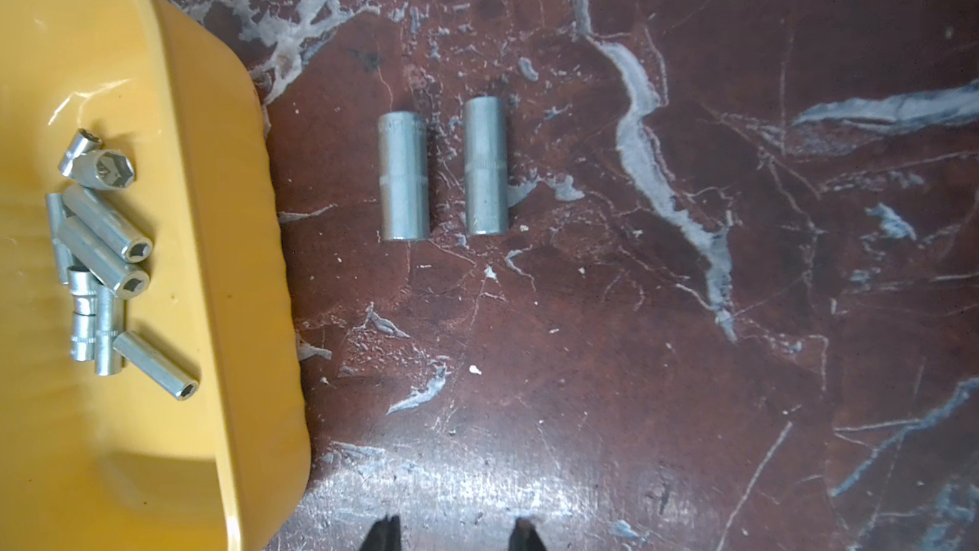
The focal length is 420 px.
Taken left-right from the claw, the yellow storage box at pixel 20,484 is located 0.22 meters left.
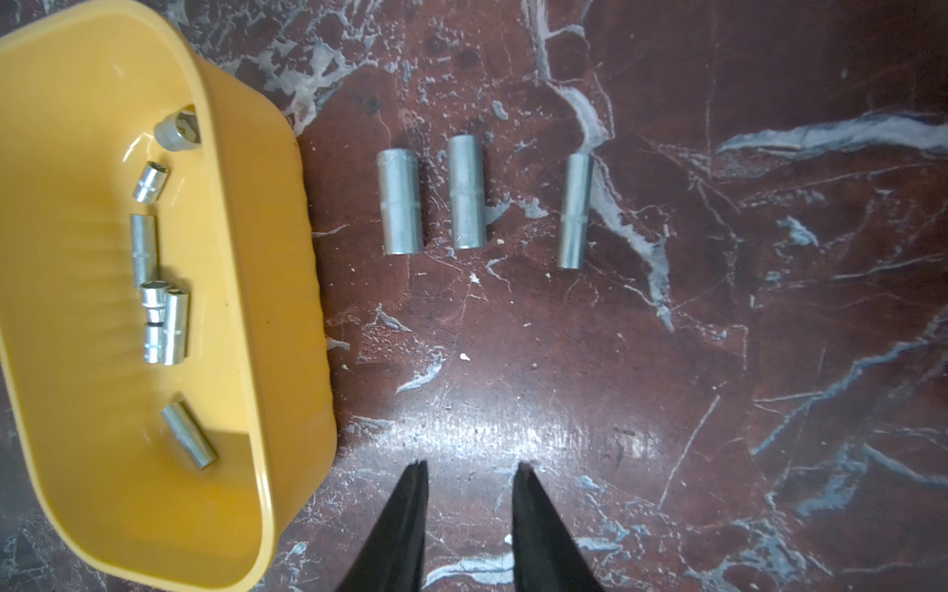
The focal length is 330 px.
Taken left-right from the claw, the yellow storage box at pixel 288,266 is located 0.09 meters left.
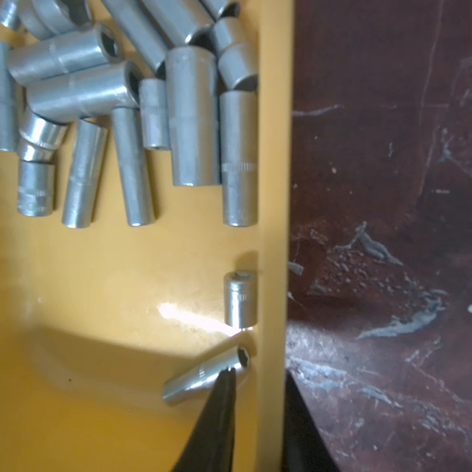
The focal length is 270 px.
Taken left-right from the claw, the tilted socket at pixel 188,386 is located 0.03 meters left.
